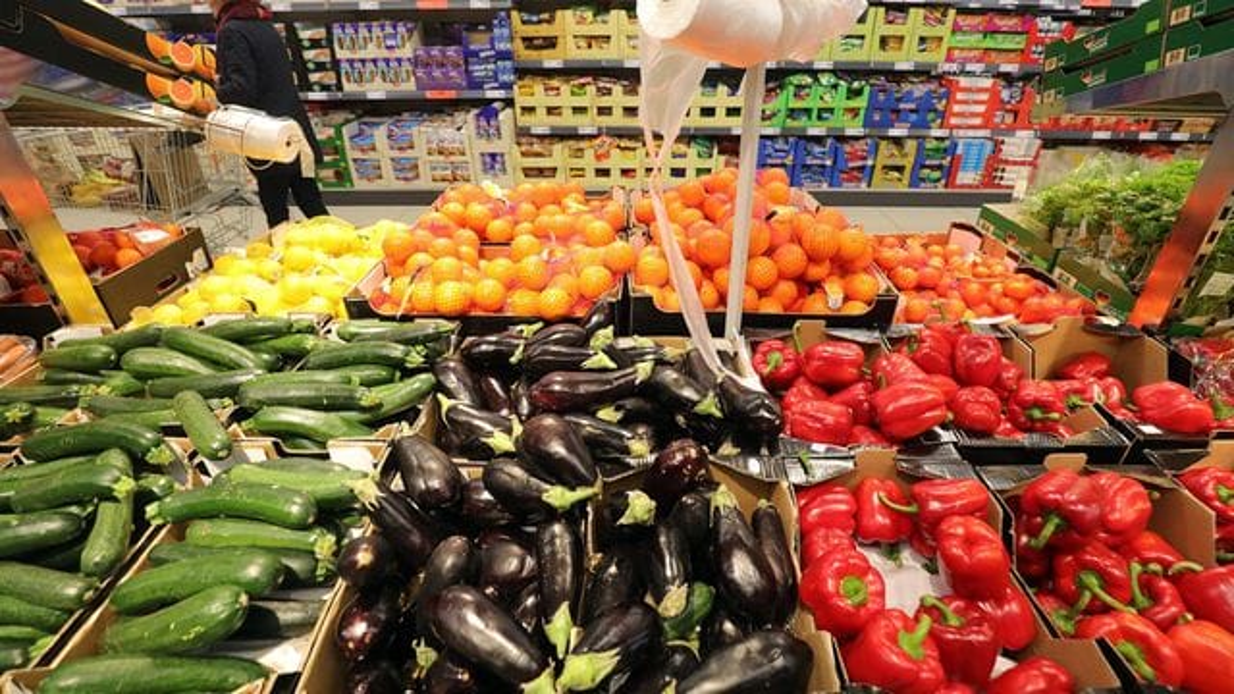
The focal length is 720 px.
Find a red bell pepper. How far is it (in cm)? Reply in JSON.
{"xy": [1138, 646], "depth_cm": 74.0}
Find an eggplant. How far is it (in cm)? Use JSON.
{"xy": [560, 581], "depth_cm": 74.7}
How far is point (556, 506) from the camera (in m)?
0.788
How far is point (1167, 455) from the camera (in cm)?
94.6
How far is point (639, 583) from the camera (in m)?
0.773
